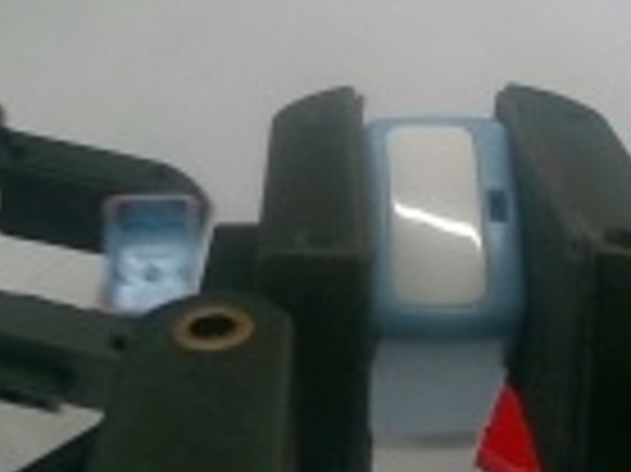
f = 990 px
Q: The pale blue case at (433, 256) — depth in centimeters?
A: 8.8 cm.
